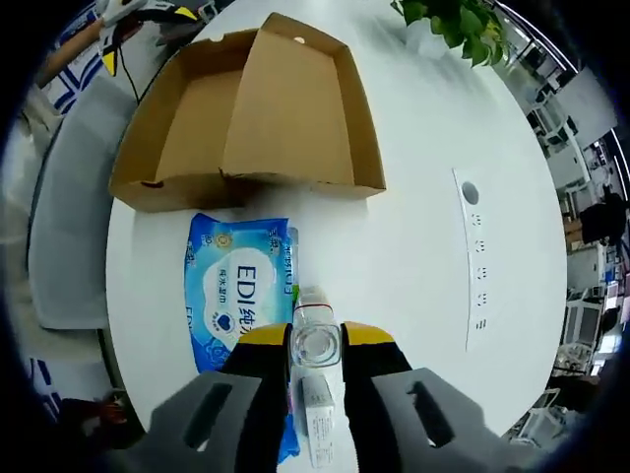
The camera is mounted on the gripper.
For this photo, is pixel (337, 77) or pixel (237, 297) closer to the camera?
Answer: pixel (237, 297)
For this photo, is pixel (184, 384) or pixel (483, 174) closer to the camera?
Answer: pixel (184, 384)
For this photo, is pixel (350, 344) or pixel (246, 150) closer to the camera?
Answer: pixel (350, 344)
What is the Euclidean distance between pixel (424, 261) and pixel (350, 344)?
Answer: 197 millimetres
